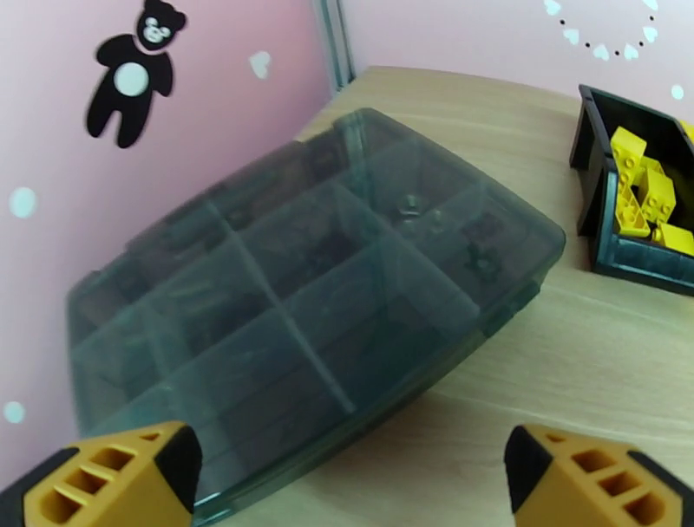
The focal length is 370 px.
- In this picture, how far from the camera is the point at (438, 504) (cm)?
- 15.6 cm from the camera.
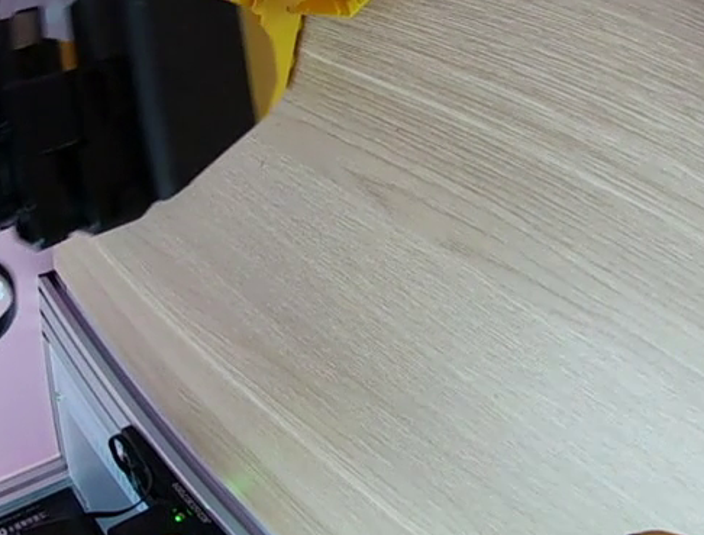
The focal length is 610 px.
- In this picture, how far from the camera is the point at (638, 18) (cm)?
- 14.5 cm from the camera.
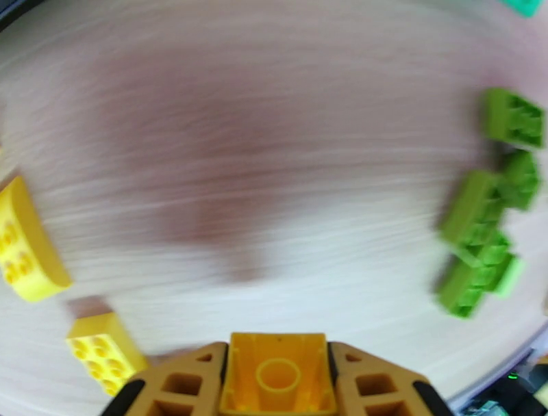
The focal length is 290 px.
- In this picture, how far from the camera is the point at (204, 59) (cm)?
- 10.1 cm from the camera.
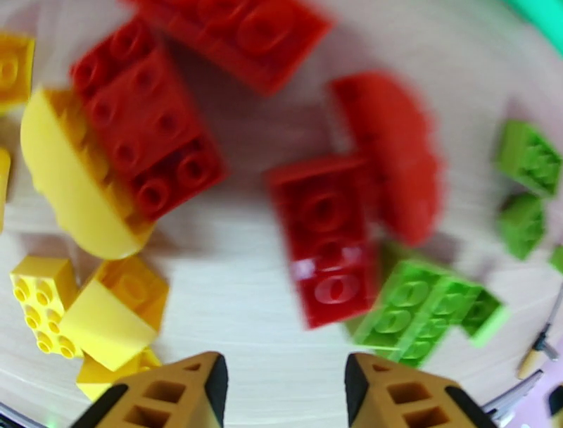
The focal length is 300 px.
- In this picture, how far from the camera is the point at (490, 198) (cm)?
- 14.0 cm from the camera.
